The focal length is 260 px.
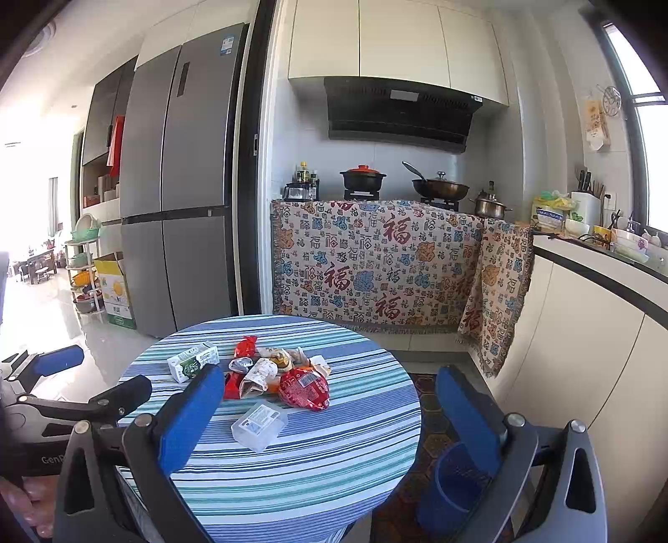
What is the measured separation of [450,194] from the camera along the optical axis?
117.7 centimetres

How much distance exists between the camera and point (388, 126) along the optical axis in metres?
1.376

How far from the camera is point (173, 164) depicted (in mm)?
1095

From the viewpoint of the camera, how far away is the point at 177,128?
3.322 feet

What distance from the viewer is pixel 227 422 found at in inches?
14.94

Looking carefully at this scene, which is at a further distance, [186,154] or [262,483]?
[186,154]

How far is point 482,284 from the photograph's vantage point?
0.980 meters

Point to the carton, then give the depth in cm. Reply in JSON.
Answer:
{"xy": [193, 361], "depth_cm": 47.5}

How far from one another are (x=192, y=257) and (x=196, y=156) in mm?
543

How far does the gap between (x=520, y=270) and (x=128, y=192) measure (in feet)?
6.886

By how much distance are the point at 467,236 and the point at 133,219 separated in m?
1.877

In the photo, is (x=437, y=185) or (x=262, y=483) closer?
(x=262, y=483)

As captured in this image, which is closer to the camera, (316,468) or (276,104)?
(316,468)

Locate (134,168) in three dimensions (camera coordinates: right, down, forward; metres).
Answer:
(-1.226, -0.738, 1.113)

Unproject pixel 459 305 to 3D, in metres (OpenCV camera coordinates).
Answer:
(0.608, 0.087, 1.118)

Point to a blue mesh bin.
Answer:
[455, 485]

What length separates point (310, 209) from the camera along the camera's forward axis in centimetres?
107.5

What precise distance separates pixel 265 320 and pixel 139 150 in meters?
1.370

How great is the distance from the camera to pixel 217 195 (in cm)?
110.3
